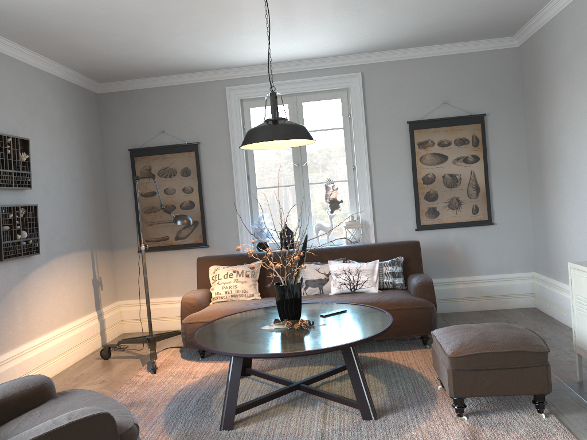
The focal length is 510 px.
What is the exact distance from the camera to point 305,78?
17.4ft

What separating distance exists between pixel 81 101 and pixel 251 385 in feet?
11.3

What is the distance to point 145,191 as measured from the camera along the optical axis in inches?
218

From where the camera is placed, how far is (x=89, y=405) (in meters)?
2.29

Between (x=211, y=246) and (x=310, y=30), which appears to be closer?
(x=310, y=30)

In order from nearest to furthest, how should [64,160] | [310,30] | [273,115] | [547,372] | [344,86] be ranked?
1. [547,372]
2. [273,115]
3. [310,30]
4. [64,160]
5. [344,86]

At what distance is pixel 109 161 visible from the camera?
5.59m

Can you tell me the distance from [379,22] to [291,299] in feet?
8.29

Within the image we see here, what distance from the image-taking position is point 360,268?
4.47 meters

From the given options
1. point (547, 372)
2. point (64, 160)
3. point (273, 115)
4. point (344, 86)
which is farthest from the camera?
point (344, 86)

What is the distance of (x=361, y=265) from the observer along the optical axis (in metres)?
4.49

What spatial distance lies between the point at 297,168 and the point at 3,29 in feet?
9.50

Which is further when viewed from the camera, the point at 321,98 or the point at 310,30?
the point at 321,98

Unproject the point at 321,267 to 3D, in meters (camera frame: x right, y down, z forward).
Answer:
(0.26, 0.46, 4.58)

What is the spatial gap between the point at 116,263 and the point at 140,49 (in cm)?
238

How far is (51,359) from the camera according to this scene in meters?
4.27

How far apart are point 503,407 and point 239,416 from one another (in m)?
1.55

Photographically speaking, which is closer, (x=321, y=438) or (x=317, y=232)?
(x=321, y=438)

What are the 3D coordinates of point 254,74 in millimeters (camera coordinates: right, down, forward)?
(-416, -1506, 5391)

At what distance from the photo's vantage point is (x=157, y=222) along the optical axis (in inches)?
218

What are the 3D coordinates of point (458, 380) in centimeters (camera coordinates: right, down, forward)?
(89, 88, 275)

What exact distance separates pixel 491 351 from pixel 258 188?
3287 millimetres

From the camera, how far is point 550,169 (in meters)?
4.63
